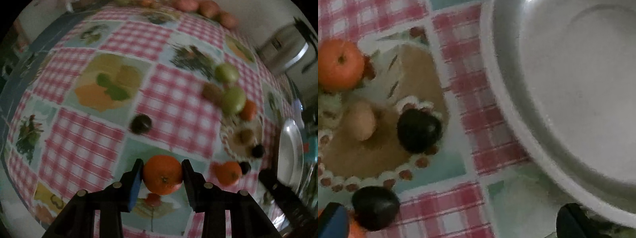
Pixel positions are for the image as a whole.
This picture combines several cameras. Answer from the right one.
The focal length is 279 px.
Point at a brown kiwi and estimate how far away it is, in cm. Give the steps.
Location: (361, 119)
Endpoints: (352, 104), (368, 138)
Apparent span = sqrt((368 - 352)**2 + (138 - 104)**2) = 38 px
True span ~ 2.4 cm
Distance = focal length * true span / apparent span = 279 * 2.4 / 38 = 17.6 cm
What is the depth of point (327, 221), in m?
0.092
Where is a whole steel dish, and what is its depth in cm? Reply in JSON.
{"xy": [619, 71], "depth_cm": 17.7}
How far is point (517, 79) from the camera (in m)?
0.173
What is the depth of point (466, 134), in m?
0.178
